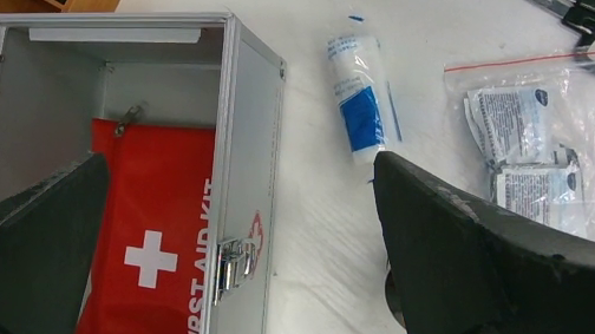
Input: Quick one, camera's view: which side of the red first-aid pouch near (150, 256) is farther from the gripper, right or left?
Output: left
Input: Tap the red first-aid pouch near (150, 256) on its left side, camera view. Does the red first-aid pouch near (150, 256) end up farther or closer, relative to the bandage roll near (363, 98)?
Output: closer
Input: If x increases rightward in the image, is the image x of the bandage roll near (363, 98) minus the image x of the medicine kit near (257, 130) negative or positive?
Output: positive
